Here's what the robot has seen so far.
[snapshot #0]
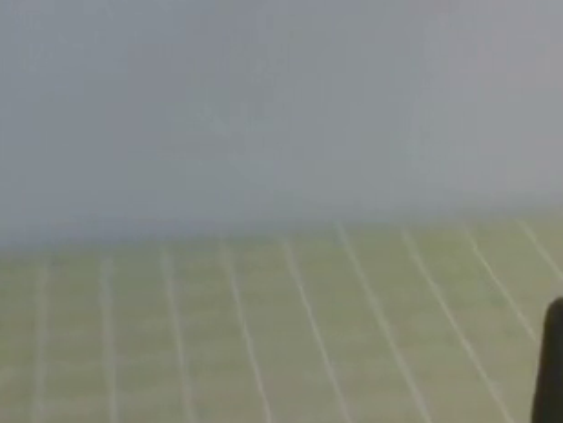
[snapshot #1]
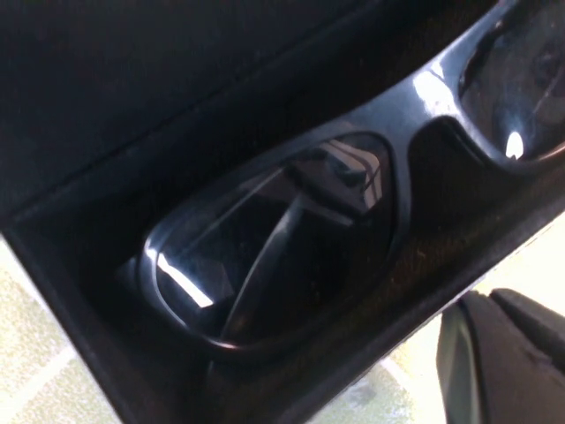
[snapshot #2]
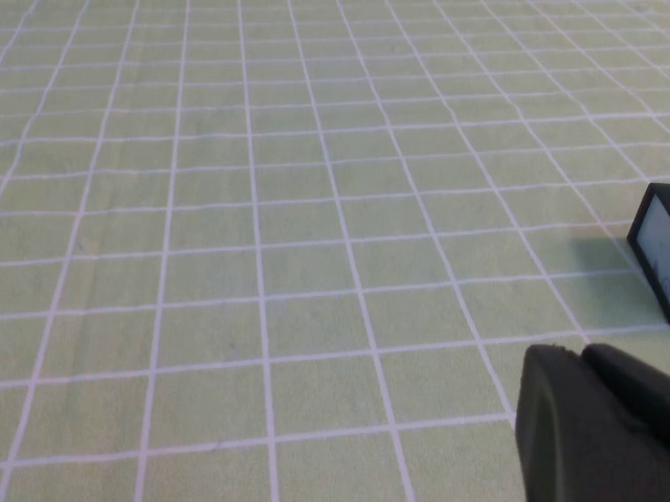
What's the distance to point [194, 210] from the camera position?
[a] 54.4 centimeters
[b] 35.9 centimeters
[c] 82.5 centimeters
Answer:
[b] 35.9 centimeters
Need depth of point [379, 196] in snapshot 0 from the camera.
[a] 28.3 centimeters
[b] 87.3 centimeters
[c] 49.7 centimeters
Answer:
[b] 87.3 centimeters
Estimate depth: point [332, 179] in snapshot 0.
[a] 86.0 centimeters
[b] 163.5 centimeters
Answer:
[a] 86.0 centimeters
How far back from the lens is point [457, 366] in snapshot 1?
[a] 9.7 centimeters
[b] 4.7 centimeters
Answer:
[a] 9.7 centimeters
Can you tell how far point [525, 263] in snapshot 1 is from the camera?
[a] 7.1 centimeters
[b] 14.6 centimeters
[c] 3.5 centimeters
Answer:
[b] 14.6 centimeters
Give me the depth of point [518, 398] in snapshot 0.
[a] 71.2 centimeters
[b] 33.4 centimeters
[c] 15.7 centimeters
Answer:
[a] 71.2 centimeters
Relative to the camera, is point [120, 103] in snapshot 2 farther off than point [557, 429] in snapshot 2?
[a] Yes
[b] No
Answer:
[a] Yes
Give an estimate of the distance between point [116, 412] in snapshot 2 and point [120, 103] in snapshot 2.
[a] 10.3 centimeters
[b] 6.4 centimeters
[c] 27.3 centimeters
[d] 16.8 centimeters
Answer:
[c] 27.3 centimeters
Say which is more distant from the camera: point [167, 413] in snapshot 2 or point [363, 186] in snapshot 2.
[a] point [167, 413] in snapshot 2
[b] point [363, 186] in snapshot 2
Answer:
[b] point [363, 186] in snapshot 2
